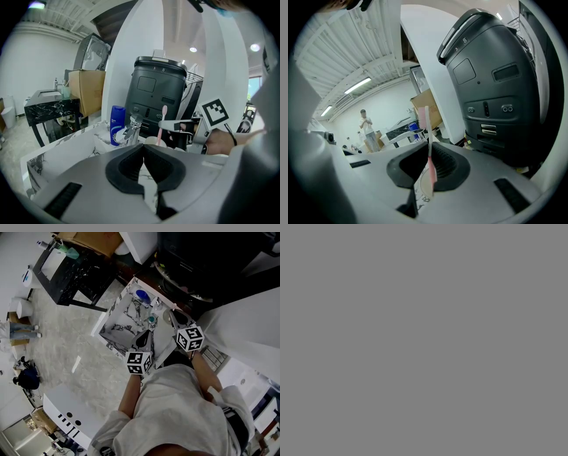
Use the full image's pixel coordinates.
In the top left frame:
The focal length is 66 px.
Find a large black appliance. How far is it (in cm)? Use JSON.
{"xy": [155, 93], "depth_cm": 55.0}
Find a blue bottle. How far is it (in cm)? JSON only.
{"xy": [117, 124], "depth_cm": 23.8}
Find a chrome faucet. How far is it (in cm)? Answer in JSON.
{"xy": [132, 129], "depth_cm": 20.9}
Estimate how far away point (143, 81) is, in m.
0.558
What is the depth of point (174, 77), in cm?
48.9
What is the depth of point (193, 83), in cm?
66.4
